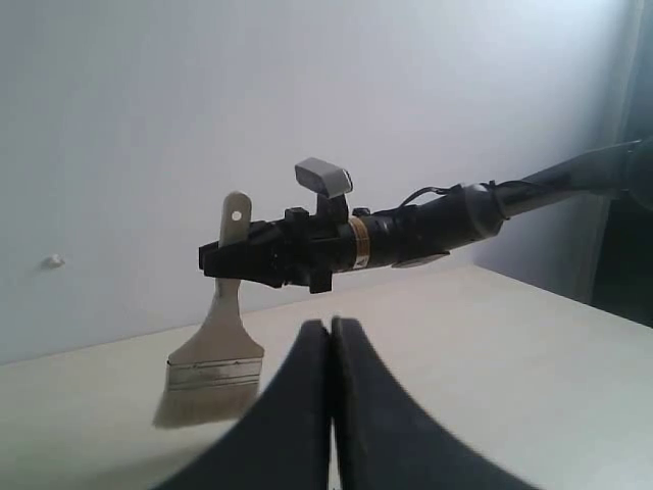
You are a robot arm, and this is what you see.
what depth is the spot at pixel (63, 228) at
(1) 154 millimeters
(2) 75 millimeters
(3) 648 millimeters
(4) 315 millimeters
(3)
I want to know how far the spot at pixel (147, 201) is from the camera.
(1) 700 millimeters
(2) 148 millimeters
(3) 322 millimeters
(4) 1523 millimeters
(1)
Not the pixel distance, the real one: how far is the spot at pixel (143, 326) from the spot at pixel (285, 314)?
(1) 405 millimeters
(2) 216 millimeters
(2)
So how far is the spot at pixel (63, 228) from the spot at pixel (259, 257)?
(1) 1740 millimeters
(2) 795 millimeters
(3) 363 millimeters
(4) 166 millimeters
(3)
